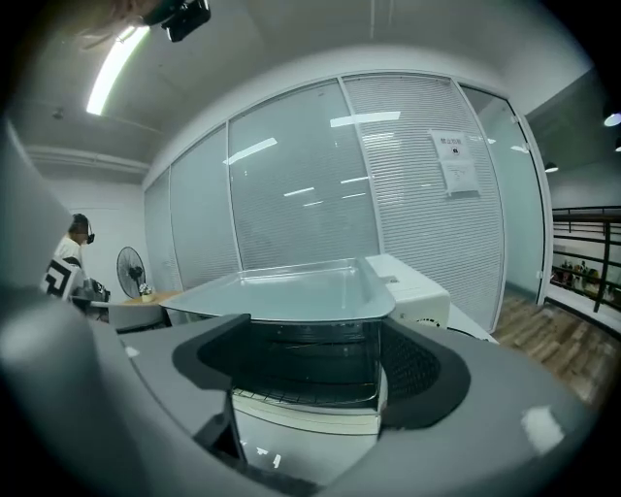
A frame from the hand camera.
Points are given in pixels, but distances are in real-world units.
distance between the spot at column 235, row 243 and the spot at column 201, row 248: 47 centimeters.
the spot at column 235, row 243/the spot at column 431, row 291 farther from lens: The spot at column 235, row 243.
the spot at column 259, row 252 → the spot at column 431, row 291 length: 110 centimeters.
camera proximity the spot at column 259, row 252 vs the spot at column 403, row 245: The spot at column 403, row 245.
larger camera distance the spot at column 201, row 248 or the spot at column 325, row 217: The spot at column 201, row 248.
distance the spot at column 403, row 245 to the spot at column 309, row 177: 75 centimeters.
